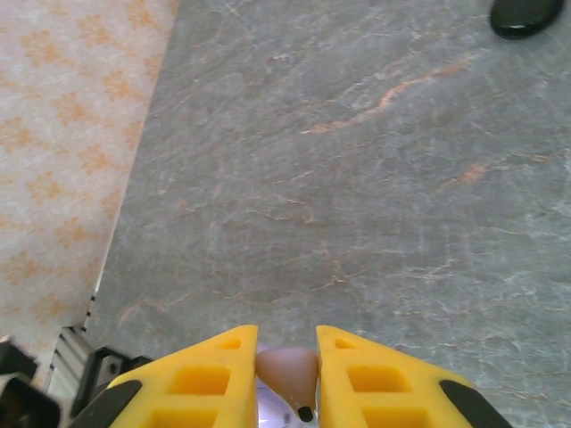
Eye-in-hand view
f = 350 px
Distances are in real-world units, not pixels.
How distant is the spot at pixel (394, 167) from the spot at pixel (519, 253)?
about 12.3cm

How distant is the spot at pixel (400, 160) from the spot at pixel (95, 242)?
about 60.6cm

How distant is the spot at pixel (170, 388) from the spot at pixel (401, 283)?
about 26.4cm

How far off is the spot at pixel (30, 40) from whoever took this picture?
about 54.0cm

